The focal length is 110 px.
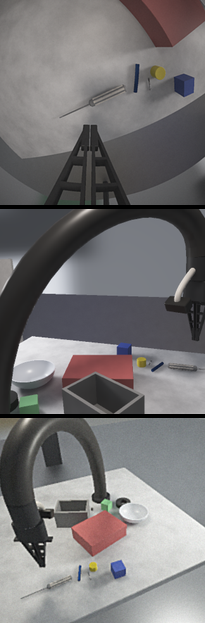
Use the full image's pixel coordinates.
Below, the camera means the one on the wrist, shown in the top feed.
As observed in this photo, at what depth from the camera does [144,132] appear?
1.27 meters

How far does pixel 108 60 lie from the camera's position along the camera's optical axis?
177 mm

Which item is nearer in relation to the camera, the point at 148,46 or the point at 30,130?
the point at 148,46

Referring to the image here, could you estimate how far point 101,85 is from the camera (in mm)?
196

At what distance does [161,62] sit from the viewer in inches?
7.15

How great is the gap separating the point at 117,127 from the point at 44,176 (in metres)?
2.70

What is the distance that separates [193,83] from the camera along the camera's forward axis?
0.550ft

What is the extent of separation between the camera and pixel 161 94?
0.702ft

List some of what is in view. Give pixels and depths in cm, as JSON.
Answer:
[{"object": "screwdriver", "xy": [103, 97], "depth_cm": 19.0}, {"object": "cube", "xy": [184, 84], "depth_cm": 16.8}, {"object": "cylinder", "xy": [158, 72], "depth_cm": 17.0}, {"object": "bolt", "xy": [149, 84], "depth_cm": 19.7}]

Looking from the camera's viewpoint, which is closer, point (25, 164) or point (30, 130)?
point (30, 130)

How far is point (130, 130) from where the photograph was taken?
0.822 feet

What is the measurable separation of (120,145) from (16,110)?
136.3 centimetres

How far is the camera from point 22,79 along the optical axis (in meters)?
0.17

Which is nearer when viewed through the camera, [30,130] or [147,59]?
[147,59]

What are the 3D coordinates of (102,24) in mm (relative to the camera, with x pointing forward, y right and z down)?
(147, 4, -134)

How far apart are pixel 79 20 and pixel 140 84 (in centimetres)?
16.5

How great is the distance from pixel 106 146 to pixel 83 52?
134.7cm

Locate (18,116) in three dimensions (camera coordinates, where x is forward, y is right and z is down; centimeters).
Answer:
(21.3, -22.0, 3.7)
